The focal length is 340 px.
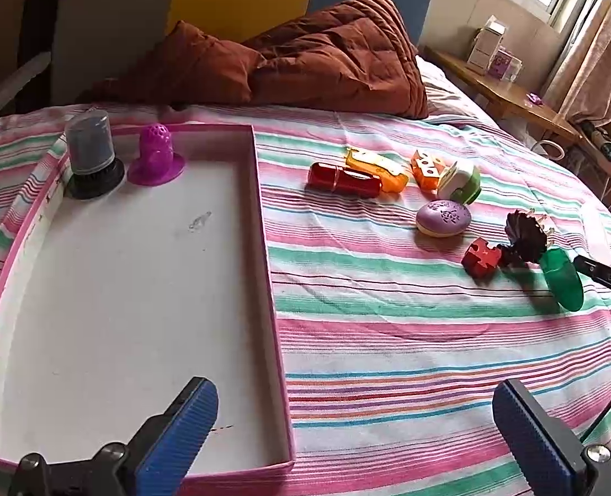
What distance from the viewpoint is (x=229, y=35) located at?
79.3 centimetres

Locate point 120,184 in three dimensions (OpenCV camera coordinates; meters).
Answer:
(-0.173, -0.062, 0.278)

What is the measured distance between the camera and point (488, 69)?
102.7cm

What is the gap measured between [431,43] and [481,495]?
1484 millimetres

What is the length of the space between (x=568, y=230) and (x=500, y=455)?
411 mm

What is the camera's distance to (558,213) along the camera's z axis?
442 millimetres

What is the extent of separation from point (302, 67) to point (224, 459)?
44.9 centimetres

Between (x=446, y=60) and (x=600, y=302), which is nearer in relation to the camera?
(x=600, y=302)

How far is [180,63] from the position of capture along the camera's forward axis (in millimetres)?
359

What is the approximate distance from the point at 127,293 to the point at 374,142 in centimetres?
34.7

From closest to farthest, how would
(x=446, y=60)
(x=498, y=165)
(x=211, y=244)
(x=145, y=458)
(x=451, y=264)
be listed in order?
(x=145, y=458) < (x=211, y=244) < (x=451, y=264) < (x=498, y=165) < (x=446, y=60)

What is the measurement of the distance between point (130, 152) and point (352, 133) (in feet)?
0.902

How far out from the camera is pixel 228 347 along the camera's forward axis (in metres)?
0.193

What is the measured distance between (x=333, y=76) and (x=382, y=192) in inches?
8.04

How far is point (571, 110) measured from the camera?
1.204m

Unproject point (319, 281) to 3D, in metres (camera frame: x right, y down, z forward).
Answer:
(0.010, 0.025, 0.247)

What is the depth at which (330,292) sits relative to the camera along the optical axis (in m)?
0.242

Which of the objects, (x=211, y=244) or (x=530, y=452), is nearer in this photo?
(x=530, y=452)

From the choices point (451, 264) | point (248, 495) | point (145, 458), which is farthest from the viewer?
point (451, 264)

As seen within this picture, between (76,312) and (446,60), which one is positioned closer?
(76,312)

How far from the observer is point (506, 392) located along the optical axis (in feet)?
0.291

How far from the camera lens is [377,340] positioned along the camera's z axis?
220 mm

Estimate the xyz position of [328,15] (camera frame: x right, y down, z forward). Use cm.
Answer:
(2.7, -48.0, 57.9)
